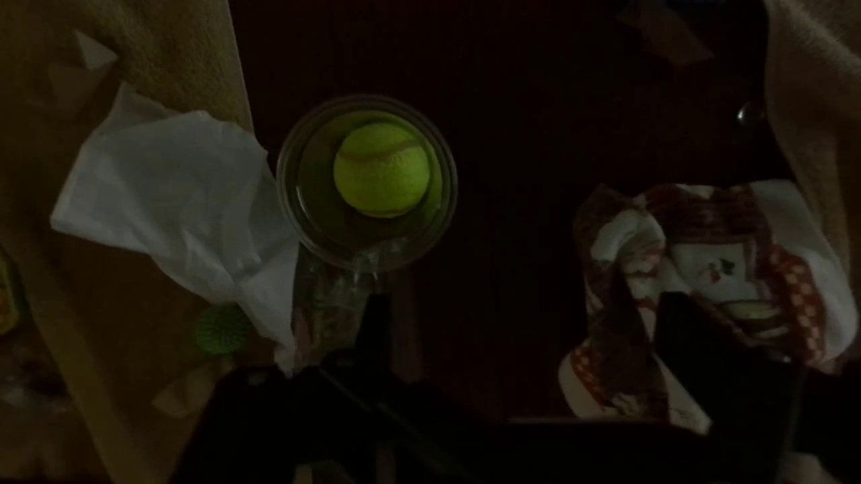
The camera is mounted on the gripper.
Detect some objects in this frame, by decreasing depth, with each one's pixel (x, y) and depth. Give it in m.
- tan towel: [115, 327], 0.395 m
- green spiky ball: [222, 329], 0.372 m
- white paper napkin: [194, 192], 0.333 m
- tan towel: [813, 69], 0.323 m
- patterned kitchen towel: [754, 257], 0.317 m
- clear plastic cup: [333, 231], 0.300 m
- yellow tennis ball: [381, 170], 0.274 m

